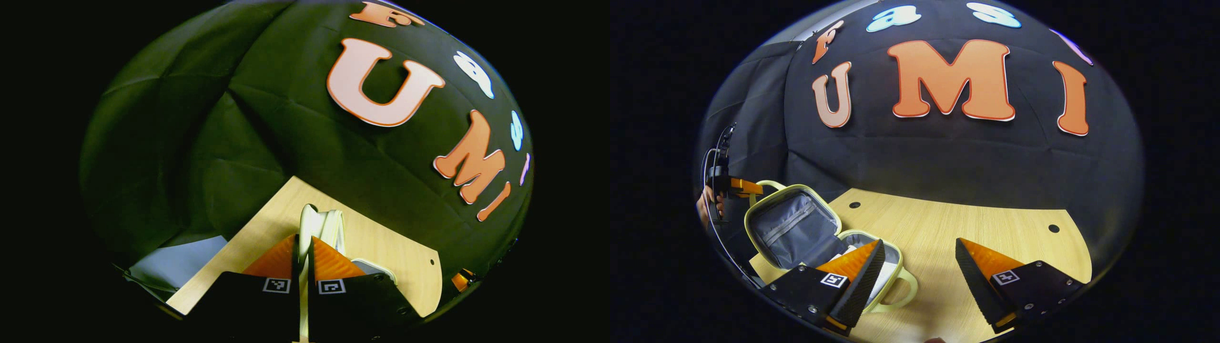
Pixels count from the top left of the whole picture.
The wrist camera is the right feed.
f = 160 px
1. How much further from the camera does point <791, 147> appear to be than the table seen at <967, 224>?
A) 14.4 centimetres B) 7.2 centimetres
A
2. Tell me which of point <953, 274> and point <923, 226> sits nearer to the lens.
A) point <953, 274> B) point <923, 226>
A
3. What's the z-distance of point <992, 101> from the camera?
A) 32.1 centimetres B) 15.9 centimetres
A
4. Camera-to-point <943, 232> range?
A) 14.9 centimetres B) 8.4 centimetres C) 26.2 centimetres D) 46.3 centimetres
D
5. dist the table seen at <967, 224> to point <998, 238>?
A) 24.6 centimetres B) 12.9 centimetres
B
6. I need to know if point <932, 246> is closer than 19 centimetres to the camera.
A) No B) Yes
A
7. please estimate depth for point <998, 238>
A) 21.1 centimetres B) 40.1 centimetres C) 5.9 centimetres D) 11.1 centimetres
B
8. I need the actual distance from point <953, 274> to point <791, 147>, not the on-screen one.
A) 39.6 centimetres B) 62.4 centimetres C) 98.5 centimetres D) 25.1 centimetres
C
